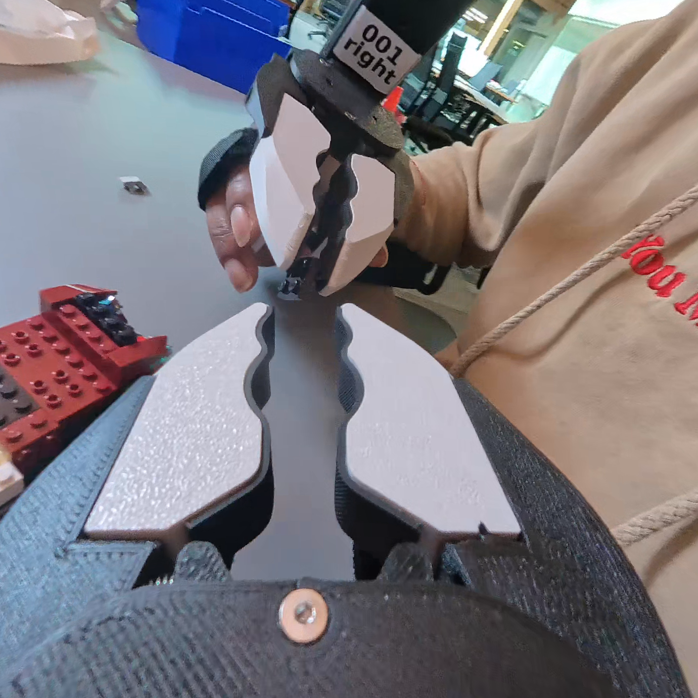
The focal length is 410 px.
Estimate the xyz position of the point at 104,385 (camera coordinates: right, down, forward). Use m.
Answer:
(-0.094, 0.014, 0.147)

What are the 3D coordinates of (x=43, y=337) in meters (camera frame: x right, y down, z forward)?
(-0.121, -0.005, 0.149)

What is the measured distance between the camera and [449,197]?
0.386 m

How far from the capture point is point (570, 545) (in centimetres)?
6.7

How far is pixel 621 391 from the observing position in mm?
193

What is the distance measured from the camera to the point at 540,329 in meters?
0.235

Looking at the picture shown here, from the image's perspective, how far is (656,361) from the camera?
0.187 m

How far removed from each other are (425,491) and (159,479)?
4.6 cm

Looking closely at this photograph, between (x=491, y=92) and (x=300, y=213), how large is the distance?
607.8 cm

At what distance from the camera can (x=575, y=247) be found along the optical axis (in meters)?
0.242

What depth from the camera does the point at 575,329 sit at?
0.220 metres

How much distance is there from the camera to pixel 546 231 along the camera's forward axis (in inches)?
10.22

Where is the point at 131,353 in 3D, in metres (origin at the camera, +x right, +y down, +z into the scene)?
(-0.086, 0.001, 0.151)

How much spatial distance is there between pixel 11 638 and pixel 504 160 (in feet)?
1.381

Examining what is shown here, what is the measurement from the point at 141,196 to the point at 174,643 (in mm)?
318

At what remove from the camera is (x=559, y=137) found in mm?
303

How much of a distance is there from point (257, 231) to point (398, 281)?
0.221 metres
